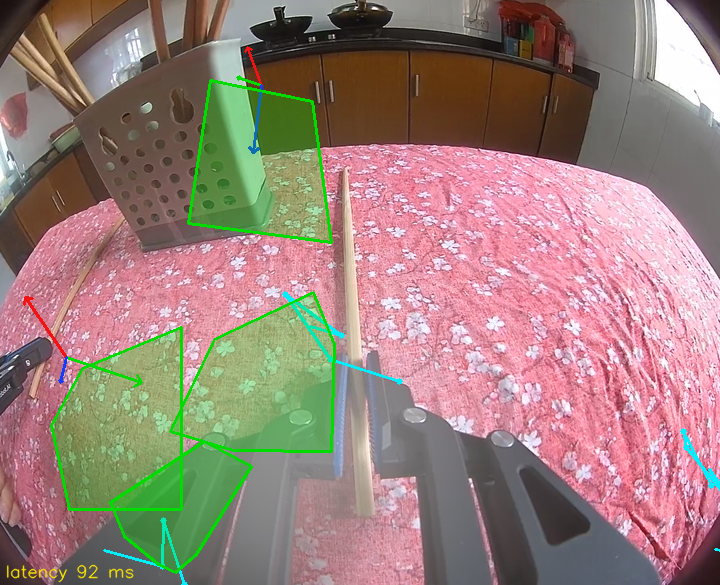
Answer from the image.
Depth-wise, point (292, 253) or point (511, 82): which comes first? point (292, 253)
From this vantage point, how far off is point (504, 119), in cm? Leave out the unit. 110.7
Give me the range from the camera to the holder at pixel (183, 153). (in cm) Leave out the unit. 14.2
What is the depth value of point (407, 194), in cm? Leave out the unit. 22.4
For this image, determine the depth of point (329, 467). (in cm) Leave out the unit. 6.2
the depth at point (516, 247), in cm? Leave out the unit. 18.0
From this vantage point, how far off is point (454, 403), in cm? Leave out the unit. 11.5
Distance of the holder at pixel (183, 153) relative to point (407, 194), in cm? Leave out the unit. 17.5
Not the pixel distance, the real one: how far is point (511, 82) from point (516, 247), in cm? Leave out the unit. 139.1
